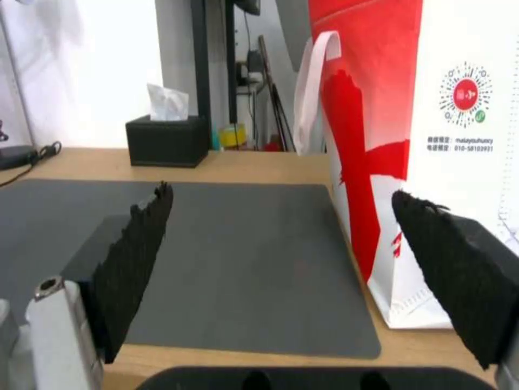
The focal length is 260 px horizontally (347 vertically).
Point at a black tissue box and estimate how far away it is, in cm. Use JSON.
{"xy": [159, 144], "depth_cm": 72.9}
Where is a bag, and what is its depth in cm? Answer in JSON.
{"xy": [415, 77], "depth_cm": 24.4}
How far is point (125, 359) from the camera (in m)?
0.28
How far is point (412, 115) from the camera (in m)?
0.25
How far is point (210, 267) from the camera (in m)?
0.40
